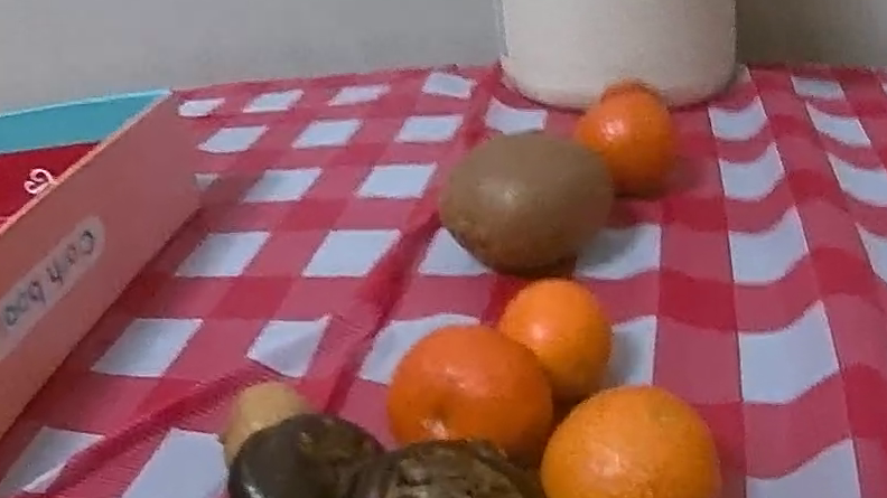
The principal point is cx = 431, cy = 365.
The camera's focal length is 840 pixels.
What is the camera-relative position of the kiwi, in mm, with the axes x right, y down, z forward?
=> [34, -51, 267]
